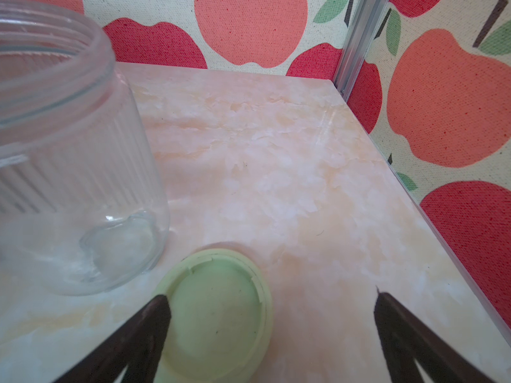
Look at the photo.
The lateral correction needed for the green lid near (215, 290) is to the left.
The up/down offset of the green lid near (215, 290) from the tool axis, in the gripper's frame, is 42 mm down.
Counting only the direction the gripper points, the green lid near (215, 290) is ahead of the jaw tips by 42 mm.
